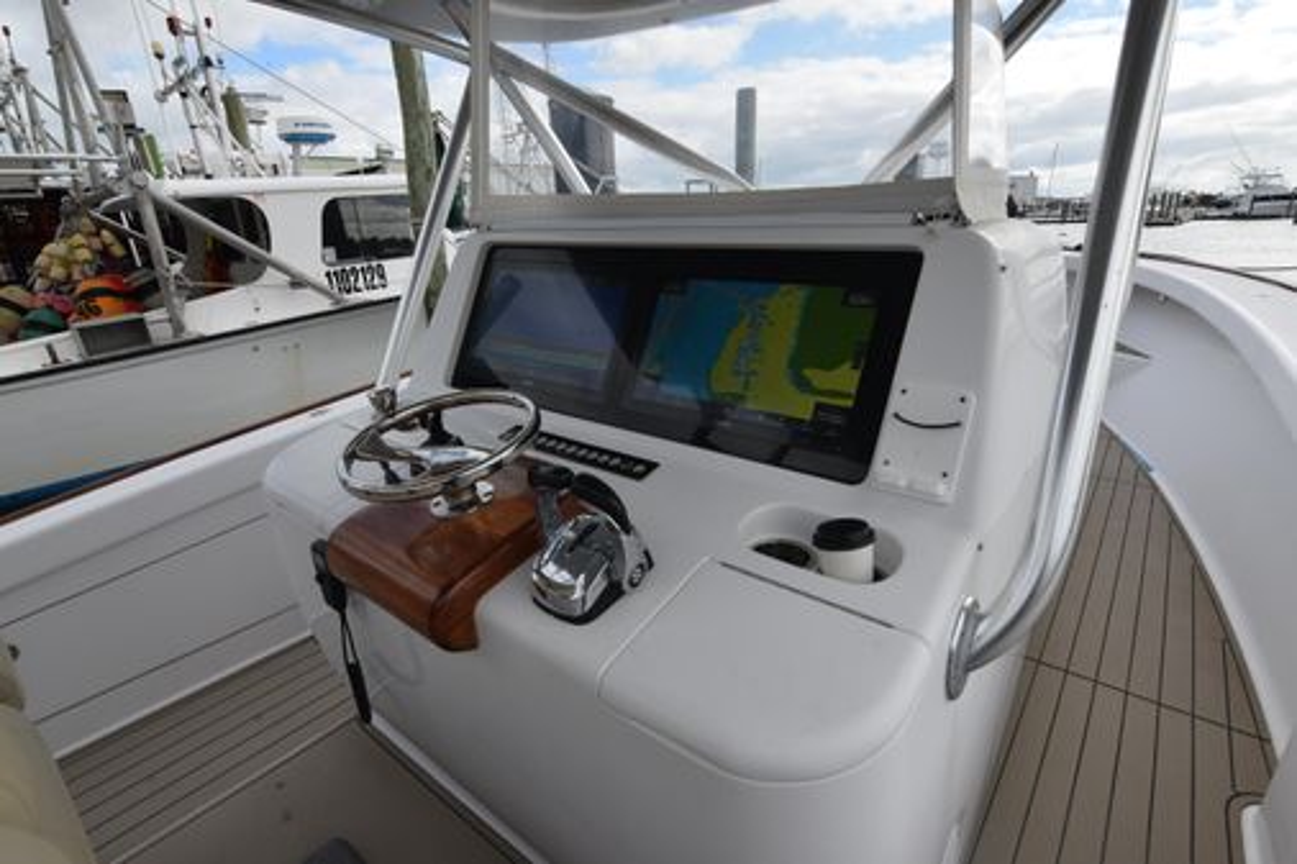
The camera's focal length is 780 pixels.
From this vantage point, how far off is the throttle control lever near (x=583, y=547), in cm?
104.7 cm.

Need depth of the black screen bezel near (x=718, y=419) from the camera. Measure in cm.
134.7 cm.

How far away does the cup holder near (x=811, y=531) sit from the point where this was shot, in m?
1.178 m.

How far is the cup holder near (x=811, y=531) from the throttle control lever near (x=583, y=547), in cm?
35.9 cm.

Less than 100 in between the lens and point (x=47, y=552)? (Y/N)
Y.

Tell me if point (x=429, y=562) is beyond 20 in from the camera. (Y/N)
Y.

